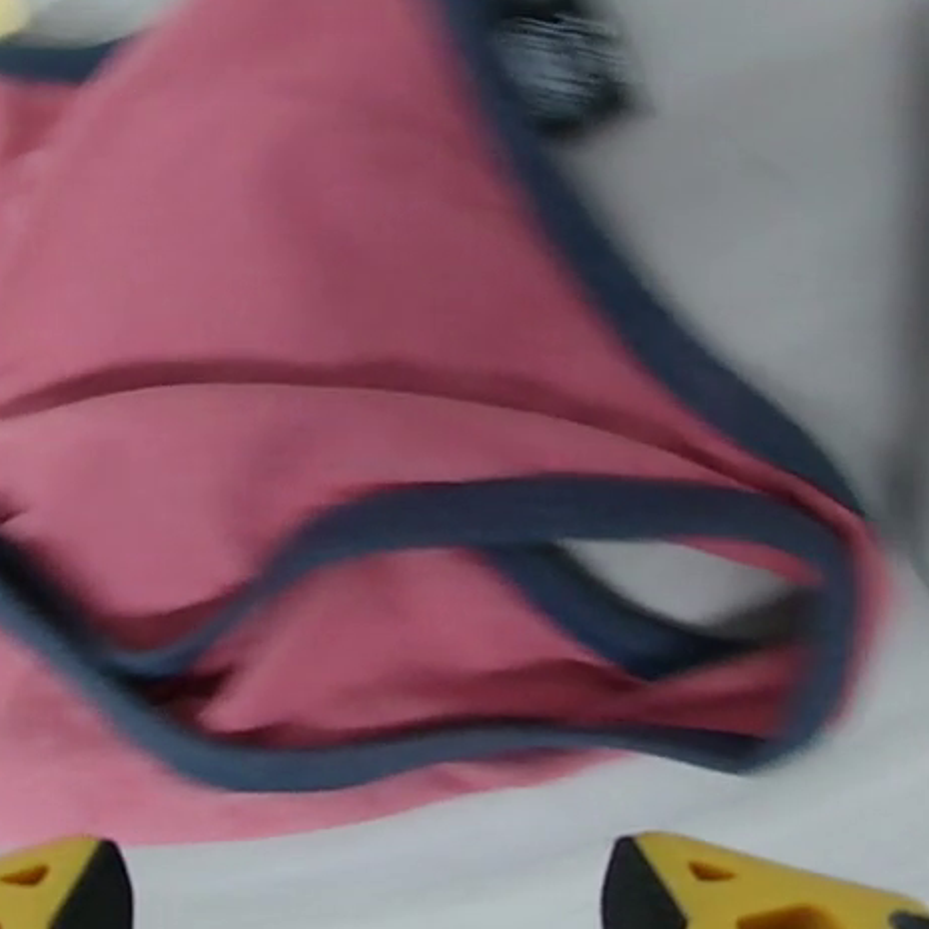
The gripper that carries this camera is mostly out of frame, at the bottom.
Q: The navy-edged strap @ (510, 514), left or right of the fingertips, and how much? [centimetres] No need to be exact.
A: 3 centimetres right.
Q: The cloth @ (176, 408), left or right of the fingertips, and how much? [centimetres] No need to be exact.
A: 6 centimetres left.
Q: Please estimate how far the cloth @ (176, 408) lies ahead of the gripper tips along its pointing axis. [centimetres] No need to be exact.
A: 16 centimetres.
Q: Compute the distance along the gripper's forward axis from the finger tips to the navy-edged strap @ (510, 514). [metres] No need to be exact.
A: 0.11 metres.
